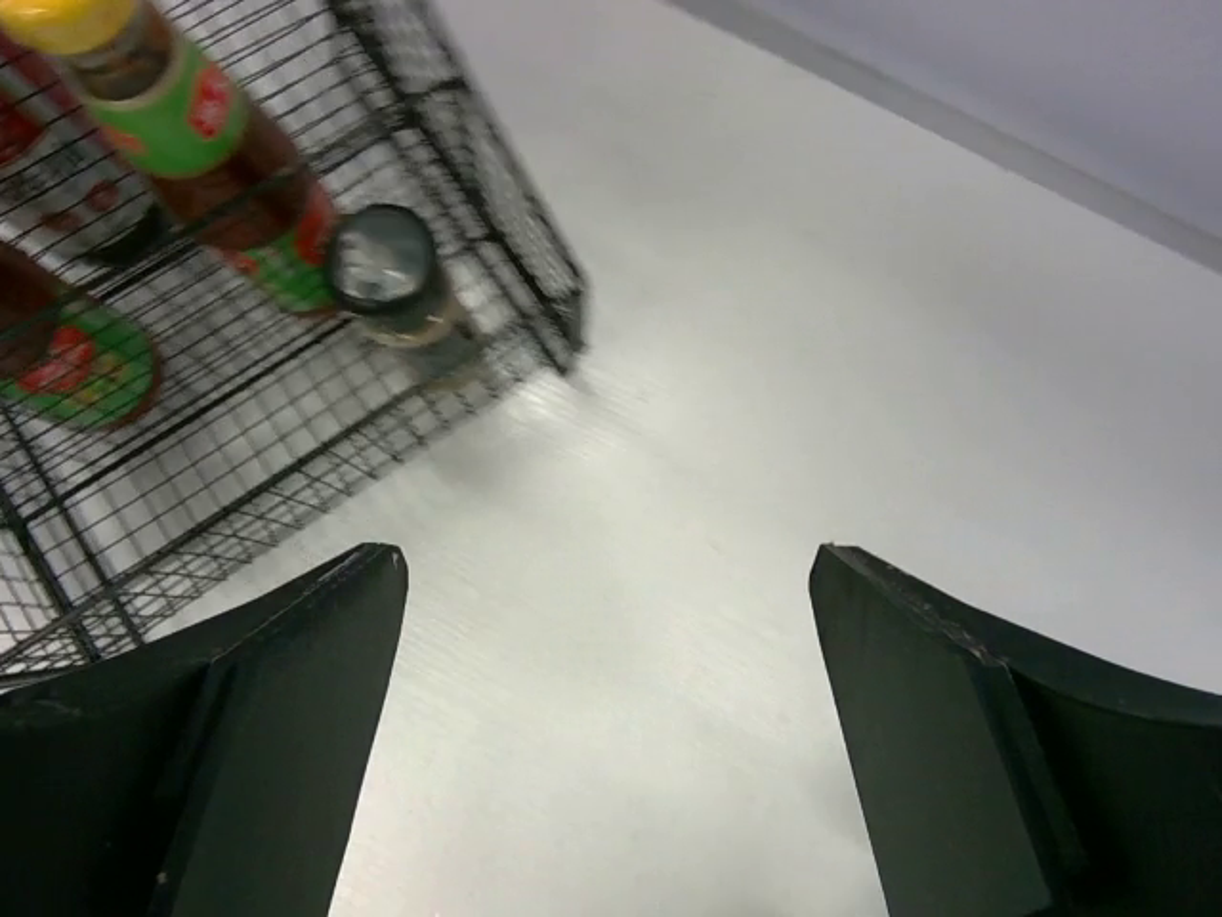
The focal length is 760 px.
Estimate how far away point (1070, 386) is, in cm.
39.6
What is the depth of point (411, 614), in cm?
36.2
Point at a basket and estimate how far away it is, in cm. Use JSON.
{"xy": [281, 411], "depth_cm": 37.5}
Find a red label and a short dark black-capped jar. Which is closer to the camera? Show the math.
Red label: pixel (62, 373), depth ≈ 27.7 cm
Short dark black-capped jar: pixel (388, 277), depth ≈ 24.8 cm
Depths: 24.8 < 27.7
Answer: short dark black-capped jar
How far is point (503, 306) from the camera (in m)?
0.391
